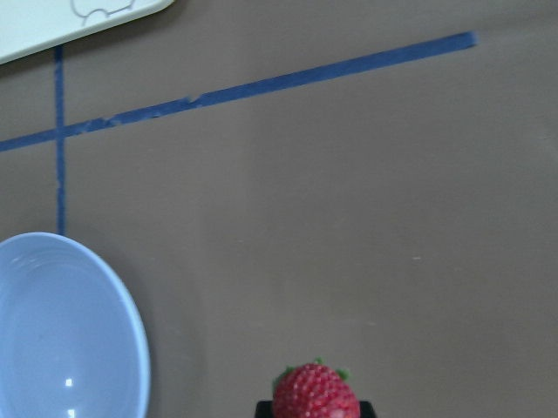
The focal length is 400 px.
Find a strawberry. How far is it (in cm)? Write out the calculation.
Pixel: (316, 394)
Edge pixels: (274, 390), (352, 390)
Span in pixels = 352 - 274 = 78 px
Actual span: about 2.6 cm
Depth = focal length * actual span / span in pixels = 400 * 2.6 / 78 = 13.3 cm
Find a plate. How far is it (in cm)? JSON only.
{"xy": [61, 331], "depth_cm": 31.9}
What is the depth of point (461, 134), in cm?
23.4
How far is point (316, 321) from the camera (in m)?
0.254
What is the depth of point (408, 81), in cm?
24.7
